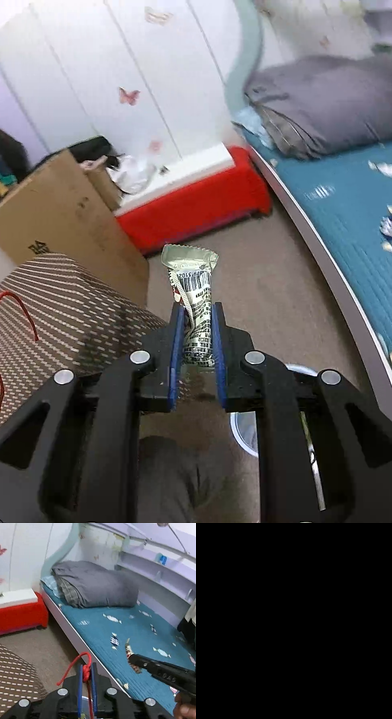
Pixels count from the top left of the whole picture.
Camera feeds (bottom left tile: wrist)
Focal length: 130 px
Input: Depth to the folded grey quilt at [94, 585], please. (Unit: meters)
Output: I'd say 1.054 m.
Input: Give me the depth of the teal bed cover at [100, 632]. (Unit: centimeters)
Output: It's roughly 86.5 cm from the lens.
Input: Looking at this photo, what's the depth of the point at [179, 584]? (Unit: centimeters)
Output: 120.8 cm or so.
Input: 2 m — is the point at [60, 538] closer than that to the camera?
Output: yep
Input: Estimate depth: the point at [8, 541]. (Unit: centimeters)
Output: 82.3 cm from the camera.
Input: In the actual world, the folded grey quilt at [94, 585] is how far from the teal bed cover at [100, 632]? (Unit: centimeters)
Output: Roughly 43.2 cm in a straight line.
